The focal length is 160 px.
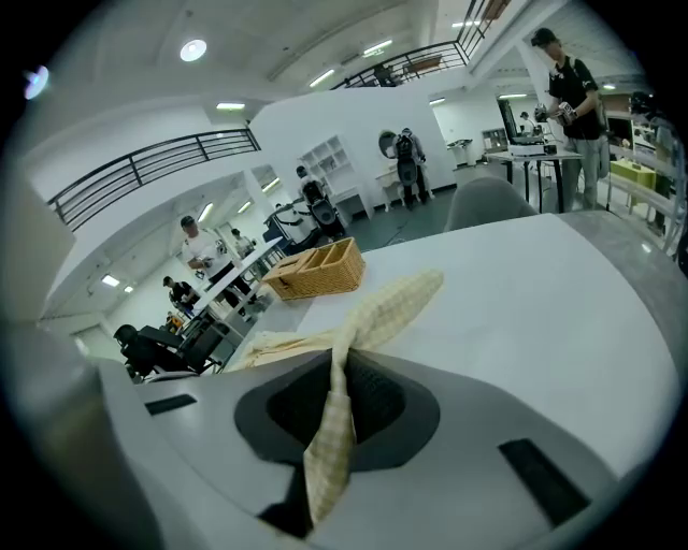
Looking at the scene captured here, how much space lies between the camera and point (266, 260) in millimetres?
3736

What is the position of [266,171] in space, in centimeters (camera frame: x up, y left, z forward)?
(301.7, 232.4, 414.1)

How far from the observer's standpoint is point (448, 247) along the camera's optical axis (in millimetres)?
366

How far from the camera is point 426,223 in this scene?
213.6 cm

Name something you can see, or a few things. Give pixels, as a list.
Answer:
- cloth [376,313]

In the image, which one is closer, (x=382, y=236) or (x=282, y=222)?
(x=382, y=236)

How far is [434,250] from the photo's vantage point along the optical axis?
1.260 feet

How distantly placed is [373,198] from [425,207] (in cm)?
127.2

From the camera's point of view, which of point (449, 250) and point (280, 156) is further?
point (280, 156)

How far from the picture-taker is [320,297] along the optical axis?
0.454 meters

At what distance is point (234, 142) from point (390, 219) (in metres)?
4.359

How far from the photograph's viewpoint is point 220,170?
8.702ft

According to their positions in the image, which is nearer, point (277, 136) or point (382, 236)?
point (382, 236)

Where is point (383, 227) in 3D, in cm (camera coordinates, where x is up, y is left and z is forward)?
(77.1, -68.3, 270.4)

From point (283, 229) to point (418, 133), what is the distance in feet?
11.132

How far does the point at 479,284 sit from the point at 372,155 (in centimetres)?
362.9

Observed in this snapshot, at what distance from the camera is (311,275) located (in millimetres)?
419

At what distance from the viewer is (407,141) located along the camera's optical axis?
2267mm
